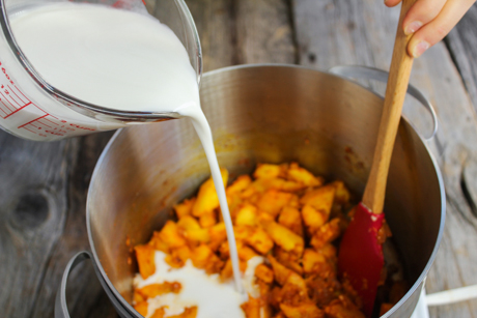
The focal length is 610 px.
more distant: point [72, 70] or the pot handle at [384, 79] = the pot handle at [384, 79]
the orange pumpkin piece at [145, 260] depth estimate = 42.6 centimeters
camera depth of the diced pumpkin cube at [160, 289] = 41.9 centimeters
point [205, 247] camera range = 43.5 centimeters
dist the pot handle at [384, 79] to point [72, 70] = 20.8 centimeters
